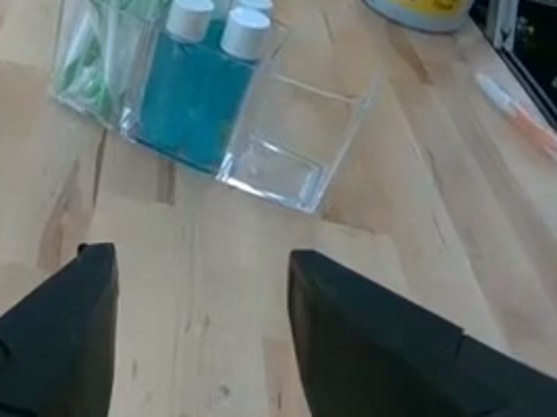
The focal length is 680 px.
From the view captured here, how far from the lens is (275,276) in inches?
12.24

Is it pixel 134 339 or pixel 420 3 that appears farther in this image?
pixel 420 3

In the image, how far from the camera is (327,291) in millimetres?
93

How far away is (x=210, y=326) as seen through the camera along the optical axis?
28.2 centimetres

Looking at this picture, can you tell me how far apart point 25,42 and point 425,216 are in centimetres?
23.8

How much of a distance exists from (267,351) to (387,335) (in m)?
0.208

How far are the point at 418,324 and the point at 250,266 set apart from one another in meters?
0.230

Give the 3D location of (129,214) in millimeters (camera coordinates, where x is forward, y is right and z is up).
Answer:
(304, -68, -3)

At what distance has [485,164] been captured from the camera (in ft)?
1.393

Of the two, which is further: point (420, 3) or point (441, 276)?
point (420, 3)

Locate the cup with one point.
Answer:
(294, 142)

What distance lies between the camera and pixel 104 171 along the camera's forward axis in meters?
0.317

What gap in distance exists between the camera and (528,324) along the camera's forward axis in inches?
13.65

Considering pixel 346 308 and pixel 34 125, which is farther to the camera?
pixel 34 125

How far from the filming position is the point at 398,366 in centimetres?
7.5

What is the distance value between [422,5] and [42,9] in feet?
1.164

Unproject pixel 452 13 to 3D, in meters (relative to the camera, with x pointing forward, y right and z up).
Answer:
(0.623, 0.150, 0.174)

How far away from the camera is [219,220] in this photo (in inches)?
12.64
